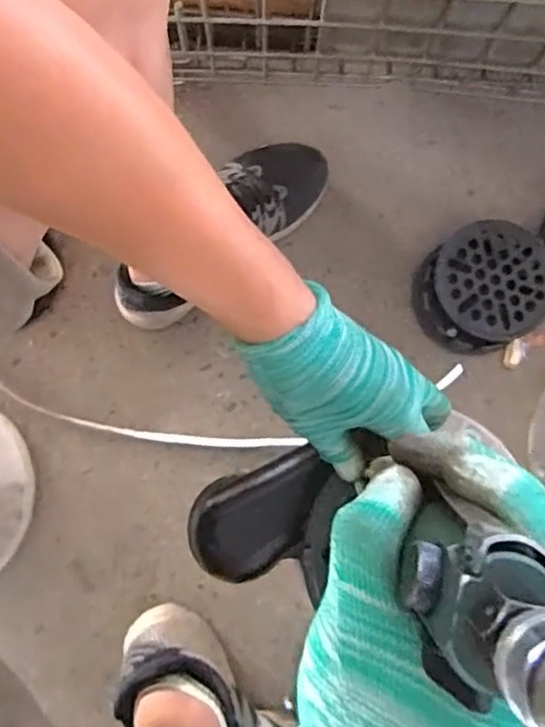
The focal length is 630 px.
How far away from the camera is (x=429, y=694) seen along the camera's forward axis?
9.15 inches

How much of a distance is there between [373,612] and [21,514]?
0.592 meters

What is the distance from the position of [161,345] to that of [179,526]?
199 millimetres

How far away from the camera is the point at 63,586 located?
74.8cm

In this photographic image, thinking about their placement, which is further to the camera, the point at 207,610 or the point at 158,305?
the point at 207,610

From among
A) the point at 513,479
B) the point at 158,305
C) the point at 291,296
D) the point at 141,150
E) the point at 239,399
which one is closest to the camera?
the point at 513,479

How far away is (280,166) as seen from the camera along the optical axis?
0.708 meters

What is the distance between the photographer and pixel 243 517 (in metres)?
0.497

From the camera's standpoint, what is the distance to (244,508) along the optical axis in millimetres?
497

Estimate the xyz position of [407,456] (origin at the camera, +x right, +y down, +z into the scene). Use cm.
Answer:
(5.4, 3.4, 26.3)

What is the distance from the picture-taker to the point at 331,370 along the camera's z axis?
1.182ft

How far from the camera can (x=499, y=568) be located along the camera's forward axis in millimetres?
187

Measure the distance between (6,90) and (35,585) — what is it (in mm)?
649

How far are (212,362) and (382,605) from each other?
0.528 metres

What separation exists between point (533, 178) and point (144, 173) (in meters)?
0.628

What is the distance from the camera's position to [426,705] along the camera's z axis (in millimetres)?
233

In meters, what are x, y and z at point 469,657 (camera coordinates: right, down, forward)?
(0.053, 0.076, 0.188)

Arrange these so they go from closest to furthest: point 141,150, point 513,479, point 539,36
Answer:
point 513,479, point 141,150, point 539,36

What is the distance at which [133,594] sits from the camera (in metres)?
0.745

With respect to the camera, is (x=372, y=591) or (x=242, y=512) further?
(x=242, y=512)

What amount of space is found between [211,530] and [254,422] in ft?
0.816

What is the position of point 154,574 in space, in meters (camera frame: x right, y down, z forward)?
(-0.127, 0.218, 0.745)
